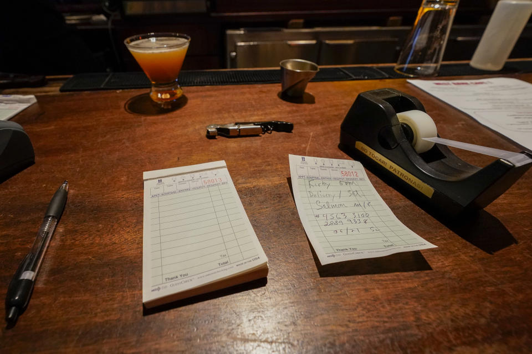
- Please report the distance between the lens and the ballpoint pen at (34, 258). Write numbers in words.
- Ten inches.
- Can you tell how far the cocktail glass at (160, 62) is from the camera? Write numbers in words.
- Eighteen inches.
- How far does the camera sit from the roll of clear tape at (419, 128)? Write numbers in words.
- Thirteen inches.
- Check whether the distance from the camera to the handwritten order ticket at (346, 212) is below 5 inches. Yes or no?
- No.
